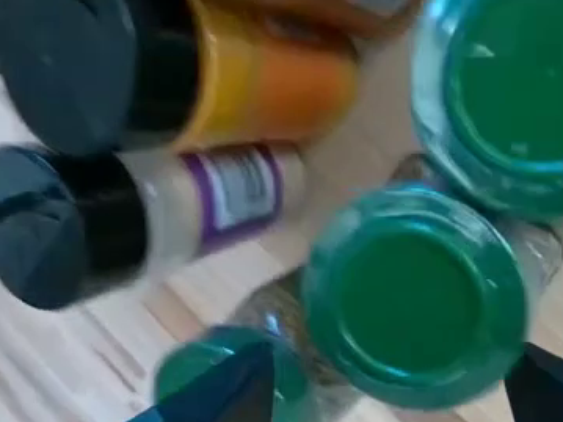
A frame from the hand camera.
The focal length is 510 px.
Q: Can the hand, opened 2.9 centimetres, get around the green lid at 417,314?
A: No.
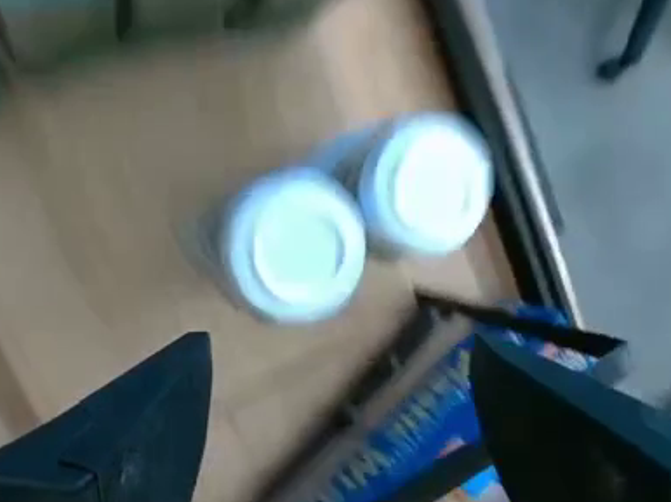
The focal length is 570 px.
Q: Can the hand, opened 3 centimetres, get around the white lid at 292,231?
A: No.
